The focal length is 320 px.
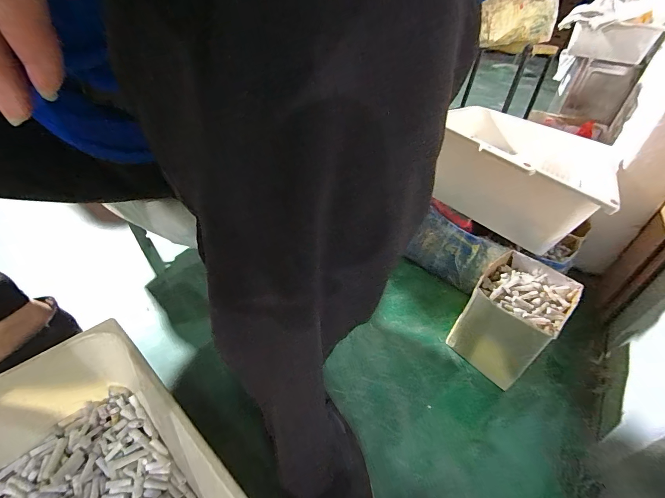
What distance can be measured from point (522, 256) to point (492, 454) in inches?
11.16

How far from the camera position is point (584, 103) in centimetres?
132.9

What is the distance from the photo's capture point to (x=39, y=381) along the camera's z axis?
1.018 feet

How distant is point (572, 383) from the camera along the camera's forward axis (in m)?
0.46

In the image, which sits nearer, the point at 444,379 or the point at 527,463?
the point at 527,463

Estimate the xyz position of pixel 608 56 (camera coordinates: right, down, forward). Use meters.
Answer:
(1.057, -0.738, 1.208)

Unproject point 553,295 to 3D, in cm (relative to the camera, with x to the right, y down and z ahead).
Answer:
(30.5, 6.5, 43.5)

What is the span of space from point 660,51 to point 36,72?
5.257 feet

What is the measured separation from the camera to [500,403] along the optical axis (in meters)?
0.44

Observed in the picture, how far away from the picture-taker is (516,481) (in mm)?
363

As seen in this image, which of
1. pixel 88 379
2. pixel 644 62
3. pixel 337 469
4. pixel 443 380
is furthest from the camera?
pixel 644 62

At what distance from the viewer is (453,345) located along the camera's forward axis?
0.48 metres

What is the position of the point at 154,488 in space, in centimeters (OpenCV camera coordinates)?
(-17.5, 23.6, 31.1)

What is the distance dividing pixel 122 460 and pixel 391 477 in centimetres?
28.4

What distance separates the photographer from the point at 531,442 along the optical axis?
1.308 ft

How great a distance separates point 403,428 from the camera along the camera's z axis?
0.40 metres

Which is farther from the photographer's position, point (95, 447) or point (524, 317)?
point (524, 317)

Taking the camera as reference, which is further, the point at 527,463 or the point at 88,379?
the point at 527,463

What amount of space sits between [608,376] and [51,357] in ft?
2.23

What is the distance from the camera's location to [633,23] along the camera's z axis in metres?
1.11

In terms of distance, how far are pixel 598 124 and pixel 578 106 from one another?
17.1 centimetres

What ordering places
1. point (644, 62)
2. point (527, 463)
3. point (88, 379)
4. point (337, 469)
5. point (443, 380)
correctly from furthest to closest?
point (644, 62) > point (443, 380) > point (527, 463) > point (88, 379) > point (337, 469)

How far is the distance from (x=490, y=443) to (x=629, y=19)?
1534 mm
